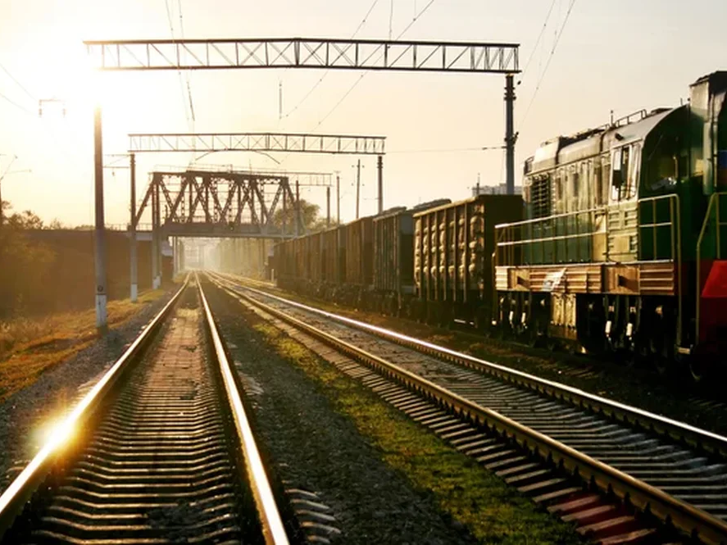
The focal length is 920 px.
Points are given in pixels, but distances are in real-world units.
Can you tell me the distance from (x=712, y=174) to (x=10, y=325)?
119ft

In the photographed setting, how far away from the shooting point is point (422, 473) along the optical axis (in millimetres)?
8028

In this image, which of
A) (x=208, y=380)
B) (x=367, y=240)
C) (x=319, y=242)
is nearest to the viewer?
(x=208, y=380)

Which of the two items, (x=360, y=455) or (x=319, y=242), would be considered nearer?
(x=360, y=455)

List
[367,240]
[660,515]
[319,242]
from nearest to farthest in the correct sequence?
[660,515]
[367,240]
[319,242]

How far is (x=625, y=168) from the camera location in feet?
44.6

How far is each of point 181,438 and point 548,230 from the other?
9769mm

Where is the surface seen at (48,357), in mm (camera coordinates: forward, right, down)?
(21517, -7347, 1990)

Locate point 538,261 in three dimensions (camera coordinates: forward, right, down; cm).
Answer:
(1790, 339, -22)

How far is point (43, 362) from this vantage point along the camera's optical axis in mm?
20223

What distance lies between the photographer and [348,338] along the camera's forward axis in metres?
22.7

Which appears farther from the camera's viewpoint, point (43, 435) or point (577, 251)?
point (577, 251)

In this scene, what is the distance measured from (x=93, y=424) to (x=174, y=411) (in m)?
1.62

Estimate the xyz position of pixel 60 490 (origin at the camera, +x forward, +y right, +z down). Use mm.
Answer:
(7137, -2348, 1688)

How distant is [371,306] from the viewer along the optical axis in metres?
36.2

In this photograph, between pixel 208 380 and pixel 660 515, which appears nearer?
pixel 660 515

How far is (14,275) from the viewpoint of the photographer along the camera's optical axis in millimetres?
64484

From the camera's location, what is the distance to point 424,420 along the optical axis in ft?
35.5

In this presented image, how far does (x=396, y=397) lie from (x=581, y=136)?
21.4 feet

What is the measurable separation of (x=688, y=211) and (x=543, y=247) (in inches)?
199

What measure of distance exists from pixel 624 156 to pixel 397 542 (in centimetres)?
914

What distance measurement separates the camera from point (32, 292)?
71723mm

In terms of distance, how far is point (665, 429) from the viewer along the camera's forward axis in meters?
9.03
